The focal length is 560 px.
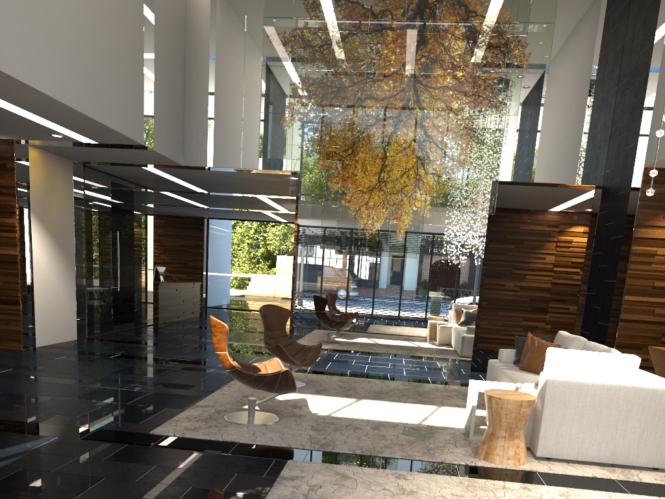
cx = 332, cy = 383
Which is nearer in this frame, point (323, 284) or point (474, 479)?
point (474, 479)

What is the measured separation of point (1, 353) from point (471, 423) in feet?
20.8

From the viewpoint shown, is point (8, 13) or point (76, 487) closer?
point (76, 487)

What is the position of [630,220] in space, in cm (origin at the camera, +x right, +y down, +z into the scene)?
(364, -200, 684)

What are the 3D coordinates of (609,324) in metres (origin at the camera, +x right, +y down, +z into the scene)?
(3.57, -0.77, 7.22)

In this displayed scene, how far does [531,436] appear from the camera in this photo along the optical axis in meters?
4.58

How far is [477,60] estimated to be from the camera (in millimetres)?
6965

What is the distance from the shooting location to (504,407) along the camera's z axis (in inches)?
164

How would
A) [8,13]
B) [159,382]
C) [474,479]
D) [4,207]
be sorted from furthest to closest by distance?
[4,207], [159,382], [8,13], [474,479]

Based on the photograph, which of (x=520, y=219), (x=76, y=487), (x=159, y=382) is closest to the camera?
(x=76, y=487)

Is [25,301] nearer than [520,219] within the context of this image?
Yes

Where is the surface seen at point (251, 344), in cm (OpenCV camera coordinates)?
(-146, -72, 1012)

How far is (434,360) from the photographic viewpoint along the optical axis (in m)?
8.63

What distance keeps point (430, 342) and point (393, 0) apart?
4.49 metres

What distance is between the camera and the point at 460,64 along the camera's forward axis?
7.00 m

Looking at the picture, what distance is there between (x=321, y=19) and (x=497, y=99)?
2443 millimetres

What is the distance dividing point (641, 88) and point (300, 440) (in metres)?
6.19

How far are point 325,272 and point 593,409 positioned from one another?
16.9ft

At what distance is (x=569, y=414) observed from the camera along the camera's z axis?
14.1 feet

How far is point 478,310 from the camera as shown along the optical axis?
36.9 feet

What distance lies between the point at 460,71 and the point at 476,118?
23.5 inches

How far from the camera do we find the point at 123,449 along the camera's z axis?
4.03m

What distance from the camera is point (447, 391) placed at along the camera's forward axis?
6.90m
